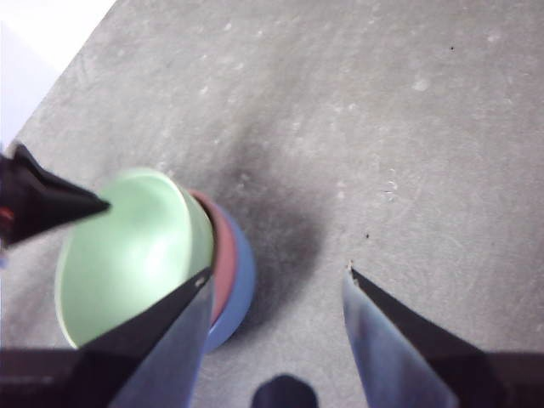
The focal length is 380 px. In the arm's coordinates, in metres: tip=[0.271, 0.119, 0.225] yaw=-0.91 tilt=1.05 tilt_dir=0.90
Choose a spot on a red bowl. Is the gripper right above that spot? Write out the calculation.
Red bowl: pixel (223, 256)
Spot straight below the gripper: (379, 390)
Offset right in the image ≈ -0.088 m
Offset up in the image ≈ 0.080 m
Image right, in the arm's axes = (cos(yaw), sin(yaw)) = (cos(-0.91), sin(-0.91)) = (0.614, -0.790)
Image up, in the arm's axes = (-sin(yaw), cos(yaw)) = (0.790, 0.614)
Move = offset right × image right + offset up × image up = -0.088 × (0.614, -0.790) + 0.080 × (0.790, 0.614) = (0.009, 0.119) m
Goal = tip + move = (0.271, 0.119) + (0.009, 0.119) = (0.280, 0.238) m
Distance to move = √(0.009² + 0.119²) = 0.119 m
Lined up (within 0.02 m)? 0.119 ≥ 0.02, so no
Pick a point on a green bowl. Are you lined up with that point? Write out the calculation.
Green bowl: pixel (128, 256)
Spot straight below the gripper: (379, 390)
Offset right in the image ≈ -0.190 m
Offset up in the image ≈ 0.104 m
Image right, in the arm's axes = (cos(yaw), sin(yaw)) = (cos(-0.91), sin(-0.91)) = (0.614, -0.790)
Image up, in the arm's axes = (-sin(yaw), cos(yaw)) = (0.790, 0.614)
Move = offset right × image right + offset up × image up = -0.190 × (0.614, -0.790) + 0.104 × (0.790, 0.614) = (-0.035, 0.214) m
Goal = tip + move = (0.271, 0.119) + (-0.035, 0.214) = (0.236, 0.333) m
Distance to move = √((-0.035)² + 0.214²) = 0.217 m
Lined up (within 0.02 m)? 0.217 ≥ 0.02, so no
